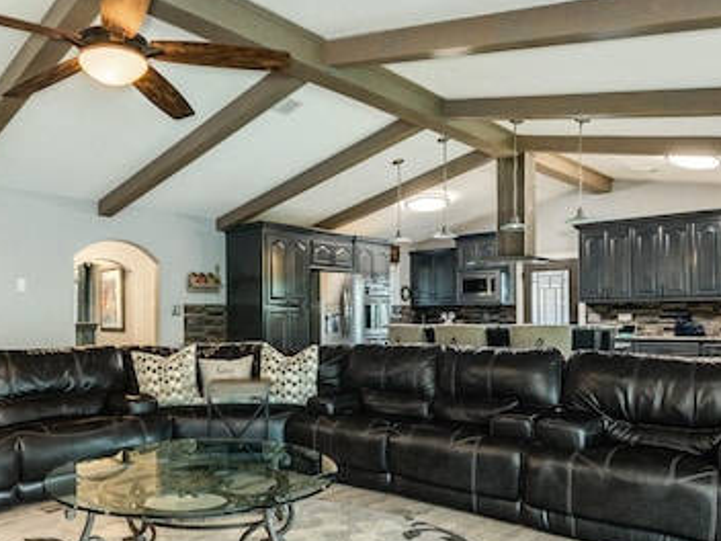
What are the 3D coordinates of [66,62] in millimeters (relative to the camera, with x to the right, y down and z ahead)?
(-1440, -1015, 3058)

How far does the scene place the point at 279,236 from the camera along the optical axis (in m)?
7.71

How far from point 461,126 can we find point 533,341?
2045 mm

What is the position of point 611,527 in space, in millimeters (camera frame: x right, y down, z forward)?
(1227, 1286, 3327)

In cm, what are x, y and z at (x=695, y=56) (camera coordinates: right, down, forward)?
(194, -125, 424)

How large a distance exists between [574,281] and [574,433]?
6369 millimetres

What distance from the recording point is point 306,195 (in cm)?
776

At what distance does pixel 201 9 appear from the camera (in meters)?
3.53

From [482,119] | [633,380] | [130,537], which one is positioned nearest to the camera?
[130,537]

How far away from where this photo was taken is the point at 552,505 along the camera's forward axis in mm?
3480

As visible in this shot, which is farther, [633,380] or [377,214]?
[377,214]

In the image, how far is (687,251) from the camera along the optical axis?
319 inches

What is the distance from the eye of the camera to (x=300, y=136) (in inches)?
241

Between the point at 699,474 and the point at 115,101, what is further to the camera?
the point at 115,101

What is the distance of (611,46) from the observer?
414 cm

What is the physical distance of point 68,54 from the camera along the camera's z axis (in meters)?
3.86

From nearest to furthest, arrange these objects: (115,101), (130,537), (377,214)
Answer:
(130,537), (115,101), (377,214)

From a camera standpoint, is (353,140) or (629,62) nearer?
(629,62)

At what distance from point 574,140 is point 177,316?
14.8 ft

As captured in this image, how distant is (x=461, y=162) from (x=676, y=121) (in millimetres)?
2604

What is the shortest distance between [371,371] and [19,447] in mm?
2517

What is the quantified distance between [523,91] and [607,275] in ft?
13.0

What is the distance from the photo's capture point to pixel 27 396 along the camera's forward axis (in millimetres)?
4190
